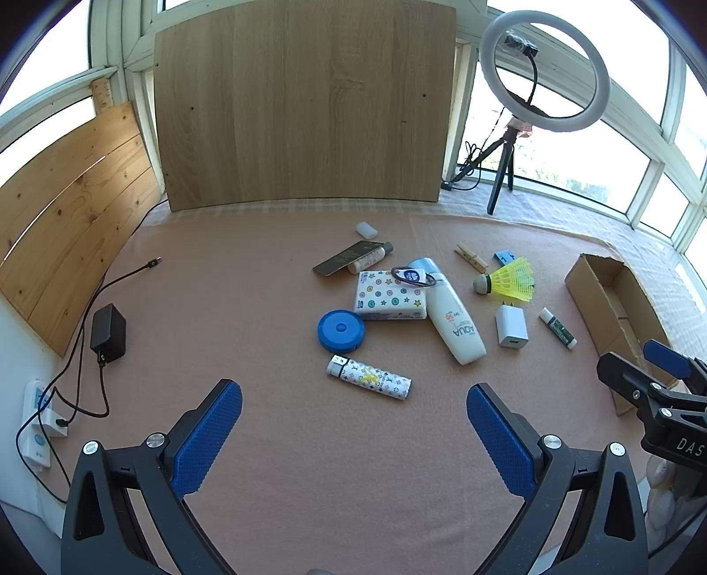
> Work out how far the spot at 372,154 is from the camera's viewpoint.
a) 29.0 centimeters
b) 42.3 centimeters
b
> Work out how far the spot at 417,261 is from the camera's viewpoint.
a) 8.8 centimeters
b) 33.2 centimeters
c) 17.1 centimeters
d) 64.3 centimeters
b
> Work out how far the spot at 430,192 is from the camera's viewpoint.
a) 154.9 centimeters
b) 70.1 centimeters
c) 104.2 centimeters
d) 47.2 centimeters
d
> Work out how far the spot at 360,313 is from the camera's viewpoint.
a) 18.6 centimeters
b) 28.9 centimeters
b
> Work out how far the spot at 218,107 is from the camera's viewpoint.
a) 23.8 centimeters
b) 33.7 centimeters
b
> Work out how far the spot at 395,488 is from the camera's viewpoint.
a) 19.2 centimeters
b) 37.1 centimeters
a
